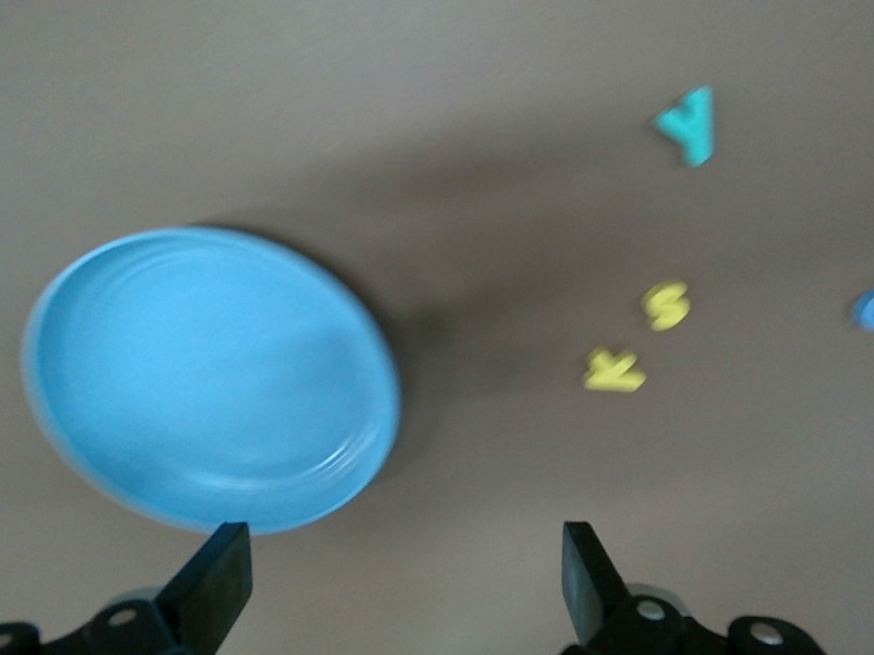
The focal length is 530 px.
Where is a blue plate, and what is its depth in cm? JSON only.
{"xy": [210, 378], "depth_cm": 31.1}
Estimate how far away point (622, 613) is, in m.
0.10
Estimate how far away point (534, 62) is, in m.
0.25
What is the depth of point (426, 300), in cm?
30.1
